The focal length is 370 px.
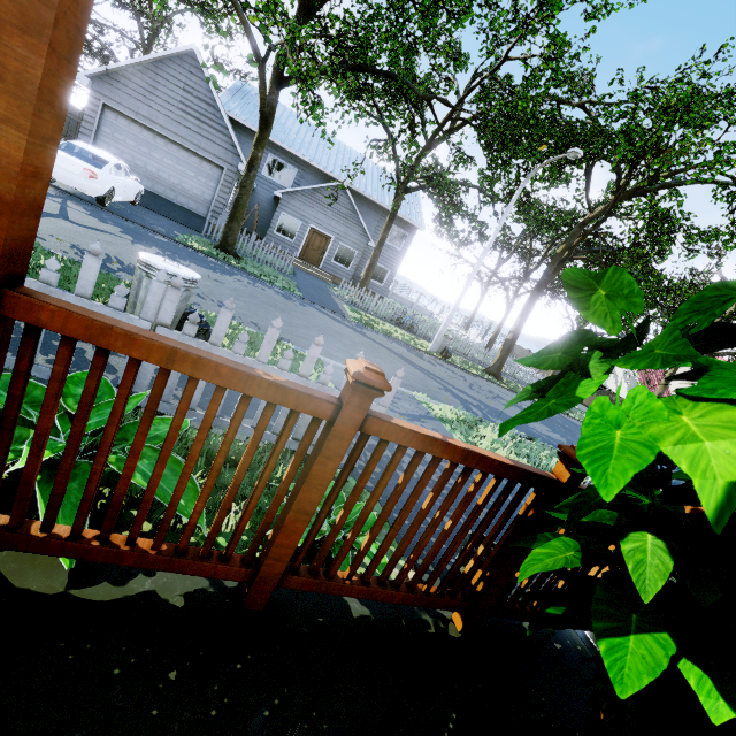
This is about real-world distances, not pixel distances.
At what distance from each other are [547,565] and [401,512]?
551mm

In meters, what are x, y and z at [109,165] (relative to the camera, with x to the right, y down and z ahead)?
(-8.12, -6.39, 11.58)

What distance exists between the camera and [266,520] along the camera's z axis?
136cm

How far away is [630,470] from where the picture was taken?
0.76 metres

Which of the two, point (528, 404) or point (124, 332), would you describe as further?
point (528, 404)

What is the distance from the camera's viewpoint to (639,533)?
1026 mm

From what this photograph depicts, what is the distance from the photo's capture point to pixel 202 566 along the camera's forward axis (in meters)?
1.35

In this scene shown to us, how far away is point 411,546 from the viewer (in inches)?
119

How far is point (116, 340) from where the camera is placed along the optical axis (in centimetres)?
101

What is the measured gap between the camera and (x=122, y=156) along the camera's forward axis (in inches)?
633

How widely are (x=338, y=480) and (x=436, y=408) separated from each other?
6.59 m

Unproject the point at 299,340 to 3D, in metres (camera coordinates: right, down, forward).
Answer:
(-1.50, -0.59, 8.05)

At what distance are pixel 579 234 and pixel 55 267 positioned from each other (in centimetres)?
1939

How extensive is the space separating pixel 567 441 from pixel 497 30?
642 inches

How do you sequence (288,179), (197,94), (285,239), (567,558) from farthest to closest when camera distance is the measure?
(288,179)
(285,239)
(197,94)
(567,558)

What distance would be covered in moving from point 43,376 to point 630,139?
13874 mm

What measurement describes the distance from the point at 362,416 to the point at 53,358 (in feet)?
10.9

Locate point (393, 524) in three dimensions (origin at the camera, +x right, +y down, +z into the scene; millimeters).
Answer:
(108, 657, 1541)

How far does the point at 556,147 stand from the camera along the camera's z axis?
50.4 ft

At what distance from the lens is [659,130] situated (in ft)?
33.3

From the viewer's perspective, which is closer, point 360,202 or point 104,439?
point 104,439

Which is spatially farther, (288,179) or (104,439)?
(288,179)

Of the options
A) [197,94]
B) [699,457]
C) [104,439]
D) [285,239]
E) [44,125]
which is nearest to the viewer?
[699,457]
